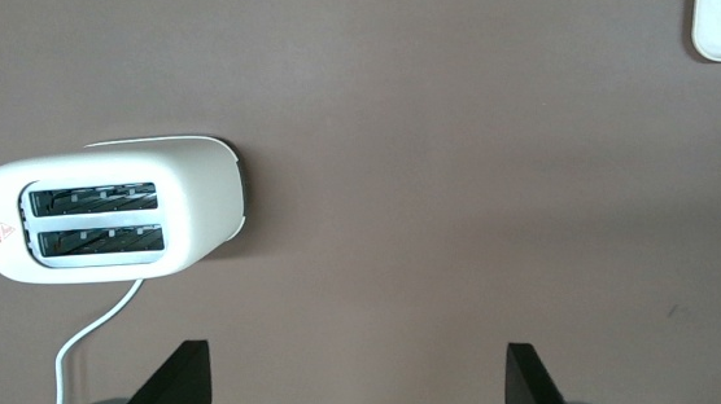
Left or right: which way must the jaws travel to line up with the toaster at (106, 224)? That's left.
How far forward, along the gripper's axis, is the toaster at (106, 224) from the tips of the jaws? It's 340 mm.
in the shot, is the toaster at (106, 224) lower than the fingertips No.
